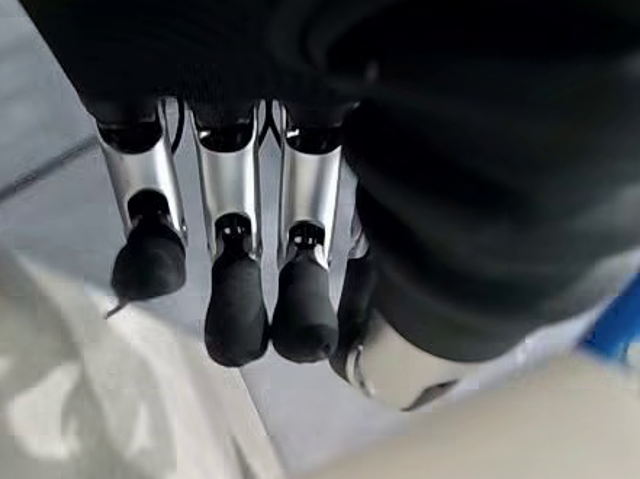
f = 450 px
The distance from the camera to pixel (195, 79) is 7.8 cm.
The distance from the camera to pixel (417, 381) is 10.6 cm.
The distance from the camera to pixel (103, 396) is 11.8 cm.
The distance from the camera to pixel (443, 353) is 9.2 cm.
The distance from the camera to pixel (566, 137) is 5.3 cm.
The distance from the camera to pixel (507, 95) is 5.3 cm.
